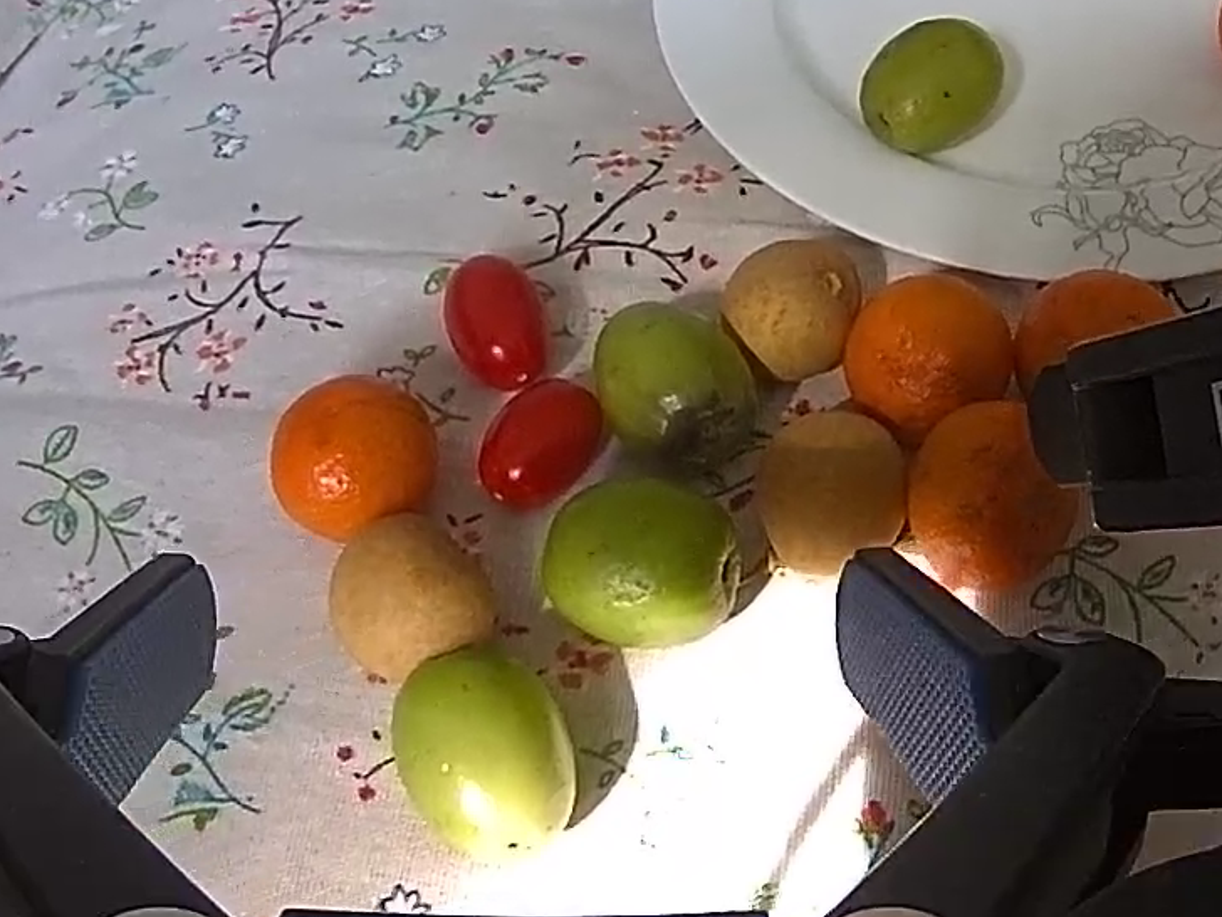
Query: If the robot collected items in top-down order as shown in the photo, which of the tan fruit @ column 410, row 593 or the green fruit @ column 475, row 738 would be collected earlier?
a: the tan fruit
b: the green fruit
Result: a: the tan fruit
Query: Reading the photo right to left like a line of Arabic text, do you come to the tan fruit @ column 410, row 593 before or after the photo's centre?
a: before
b: after
Result: b: after
